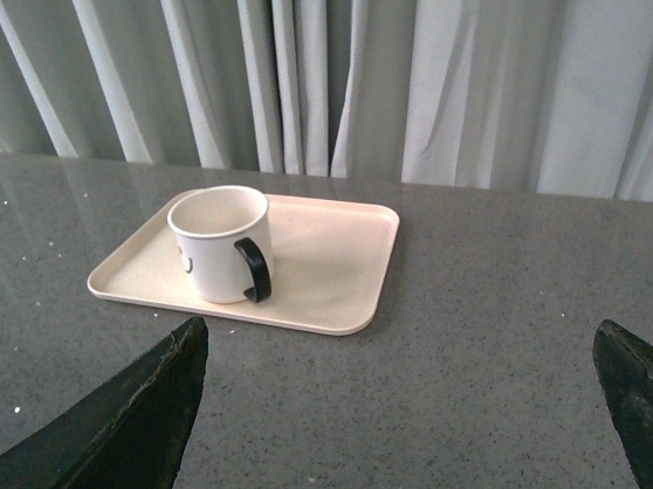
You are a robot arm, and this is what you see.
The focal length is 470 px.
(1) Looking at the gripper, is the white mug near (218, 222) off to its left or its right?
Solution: Left
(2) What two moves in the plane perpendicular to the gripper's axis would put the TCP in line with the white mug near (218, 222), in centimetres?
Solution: Left by 16.3cm, down by 17.4cm
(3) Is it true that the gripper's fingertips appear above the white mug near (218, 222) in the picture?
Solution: No
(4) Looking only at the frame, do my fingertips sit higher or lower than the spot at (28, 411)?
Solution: Higher
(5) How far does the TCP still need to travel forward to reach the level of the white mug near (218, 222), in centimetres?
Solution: About 35.5cm
